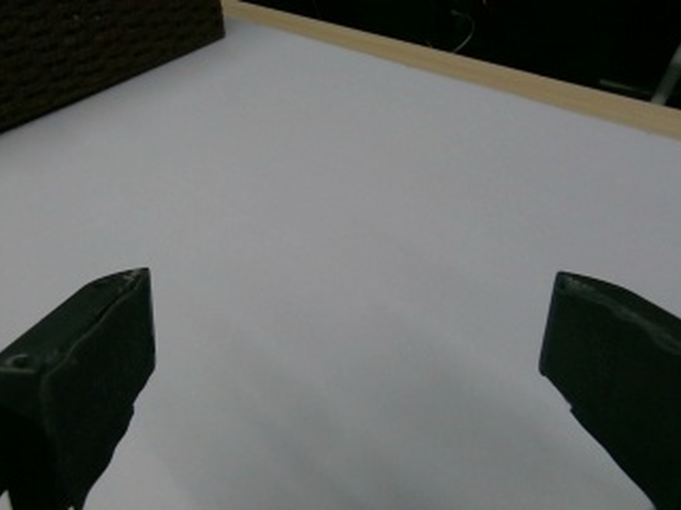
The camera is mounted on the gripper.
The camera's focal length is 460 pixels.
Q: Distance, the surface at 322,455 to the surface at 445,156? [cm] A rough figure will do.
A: 22 cm.
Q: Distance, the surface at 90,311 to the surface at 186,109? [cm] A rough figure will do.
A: 35 cm.
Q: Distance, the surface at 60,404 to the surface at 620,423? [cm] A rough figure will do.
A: 9 cm.
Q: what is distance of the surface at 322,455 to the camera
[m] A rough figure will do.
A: 0.18 m.
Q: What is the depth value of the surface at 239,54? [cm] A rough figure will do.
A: 46 cm.
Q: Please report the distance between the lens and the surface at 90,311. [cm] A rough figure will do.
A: 7 cm.
